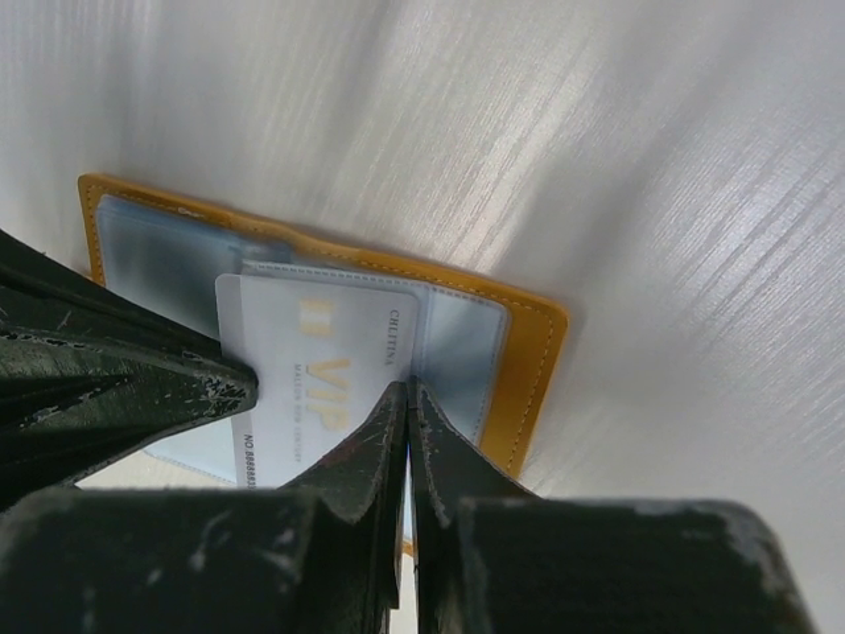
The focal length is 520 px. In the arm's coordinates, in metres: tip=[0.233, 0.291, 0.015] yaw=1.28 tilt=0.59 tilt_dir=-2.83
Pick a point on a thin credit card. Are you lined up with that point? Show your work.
Thin credit card: at (324, 346)
Going straight down, the gripper lands at: (414, 385)
Offset right in the picture ~ -0.022 m
Offset up in the picture ~ 0.014 m
Picture right, in the arm's axes = (cos(yaw), sin(yaw)) = (cos(1.28), sin(1.28)) = (0.287, 0.958)
Picture up, in the arm's axes = (-sin(yaw), cos(yaw)) = (-0.958, 0.287)
Move = offset right * picture right + offset up * picture up = -0.022 * (0.287, 0.958) + 0.014 * (-0.958, 0.287) = (-0.020, -0.017) m
New position = tip + move = (0.233, 0.291) + (-0.020, -0.017) = (0.213, 0.274) m
Length of the move = sqrt((-0.020)**2 + (-0.017)**2) = 0.026 m
Lined up (within 0.02 m)? 0.026 >= 0.02, so no
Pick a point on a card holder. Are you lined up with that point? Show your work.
Card holder: at (244, 238)
Going straight down, the gripper lands at: (414, 385)
Offset right in the picture ~ -0.050 m
Offset up in the picture ~ 0.040 m
Picture right, in the arm's axes = (cos(yaw), sin(yaw)) = (cos(1.28), sin(1.28)) = (0.287, 0.958)
Picture up, in the arm's axes = (-sin(yaw), cos(yaw)) = (-0.958, 0.287)
Move = offset right * picture right + offset up * picture up = -0.050 * (0.287, 0.958) + 0.040 * (-0.958, 0.287) = (-0.053, -0.036) m
New position = tip + move = (0.233, 0.291) + (-0.053, -0.036) = (0.180, 0.255) m
Length of the move = sqrt((-0.053)**2 + (-0.036)**2) = 0.064 m
Lined up (within 0.02 m)? 0.064 >= 0.02, so no
